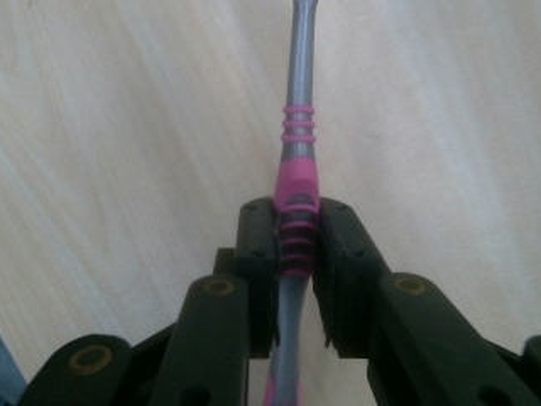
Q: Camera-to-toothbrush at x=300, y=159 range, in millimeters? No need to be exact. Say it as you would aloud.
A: ninety-seven millimetres
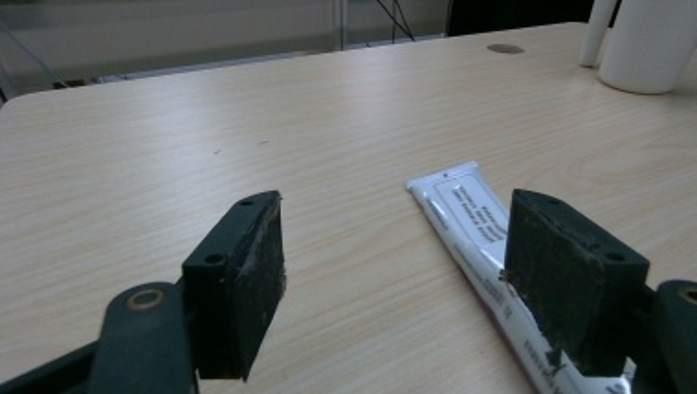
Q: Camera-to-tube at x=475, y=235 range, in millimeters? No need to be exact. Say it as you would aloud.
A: one hundred eighty-two millimetres
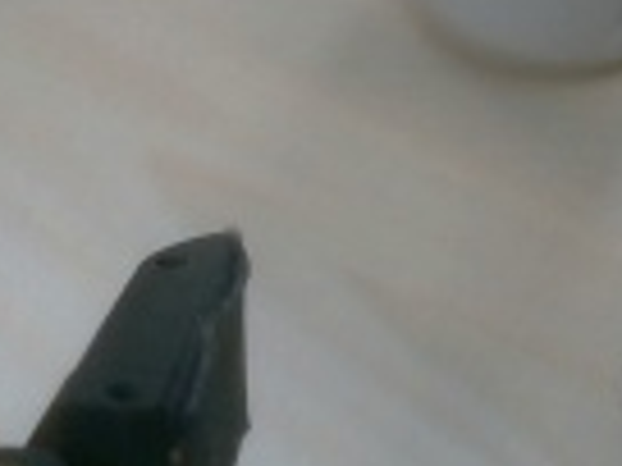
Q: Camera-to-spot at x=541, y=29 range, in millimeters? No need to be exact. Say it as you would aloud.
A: two hundred eleven millimetres
